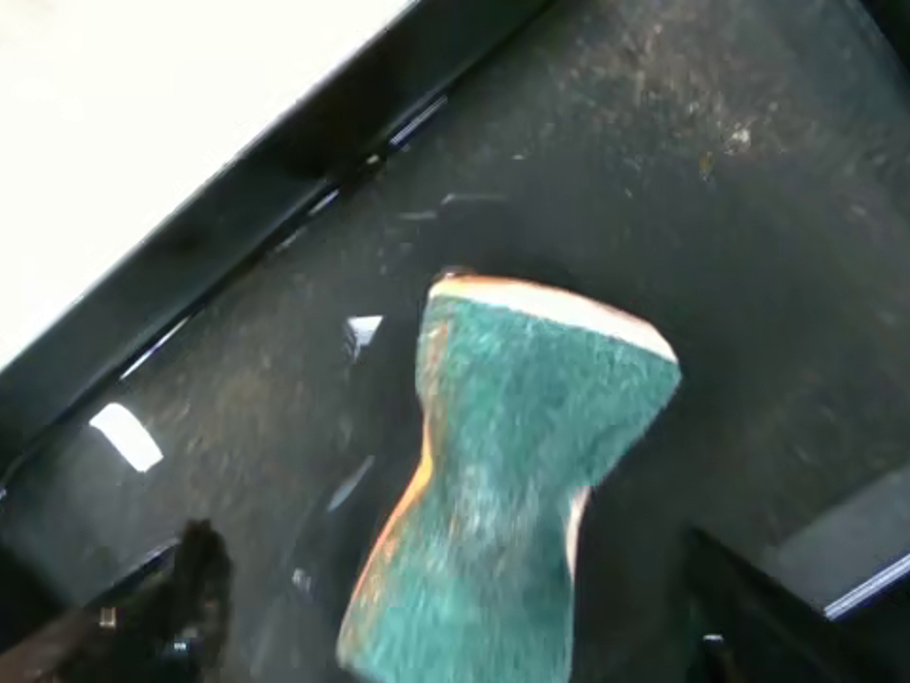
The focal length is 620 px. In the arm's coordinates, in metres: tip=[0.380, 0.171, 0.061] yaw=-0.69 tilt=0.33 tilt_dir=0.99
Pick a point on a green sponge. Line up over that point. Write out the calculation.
Green sponge: pixel (546, 369)
Where the gripper would land: (449, 483)
Offset right in the picture ~ 0.019 m
Offset up in the picture ~ 0.024 m
Picture right, in the arm's axes = (cos(yaw), sin(yaw)) = (cos(-0.69), sin(-0.69)) = (0.771, -0.637)
Picture up, in the arm's axes = (-sin(yaw), cos(yaw)) = (0.637, 0.771)
Move = offset right * picture right + offset up * picture up = 0.019 * (0.771, -0.637) + 0.024 * (0.637, 0.771) = (0.030, 0.006) m
New position = tip + move = (0.380, 0.171) + (0.030, 0.006) = (0.410, 0.177) m
Distance to move = sqrt(0.030**2 + 0.006**2) = 0.031 m
Lined up to begin with (within 0.02 m)? 0.031 >= 0.02, so no
